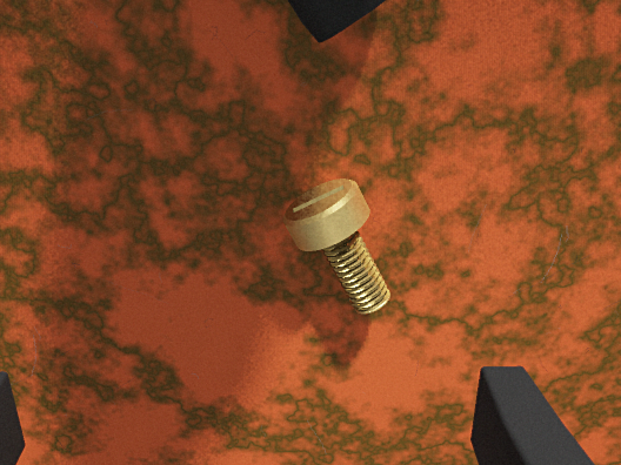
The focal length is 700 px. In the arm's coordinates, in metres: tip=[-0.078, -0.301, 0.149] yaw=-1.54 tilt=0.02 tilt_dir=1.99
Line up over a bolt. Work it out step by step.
Bolt: at (335, 230)
Where the gripper would land: (267, 234)
Gap right in the image ≈ 0.019 m
Gap up in the image ≈ 0.012 m
Image right, in the arm's axes = (cos(yaw), sin(yaw)) = (cos(-1.54), sin(-1.54)) = (0.031, -1.000)
Image up, in the arm's axes = (-sin(yaw), cos(yaw)) = (1.000, 0.031)
Move = gap right * image right + gap up * image up = 0.019 * (0.031, -1.000) + 0.012 * (1.000, 0.031) = (0.013, -0.019) m
Goal = tip + move = (-0.078, -0.301) + (0.013, -0.019) = (-0.065, -0.320) m
Distance to move = sqrt(0.013^2 + (-0.019)^2) = 0.023 m
Lined up to begin with (within 0.02 m)? 0.023 >= 0.02, so no
